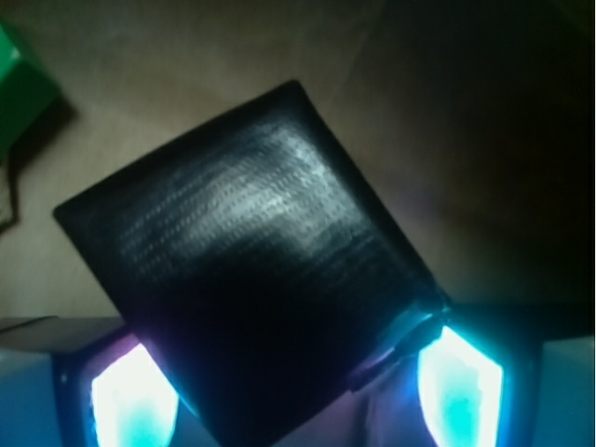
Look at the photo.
camera depth of the spot at pixel [459, 201]: 5.7cm
measured distance the spot at pixel [53, 300] to the spot at pixel [337, 122]: 6.6cm
the spot at pixel [514, 150] observed depth: 5.6cm
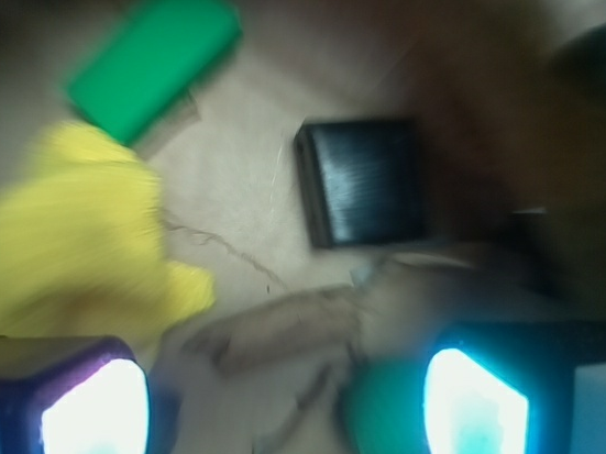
camera depth of the spot at pixel [331, 199]: 13.1cm
measured distance the spot at pixel [219, 270] to the spot at pixel [272, 36]: 9.6cm
the spot at pixel [272, 36] observed depth: 14.4cm
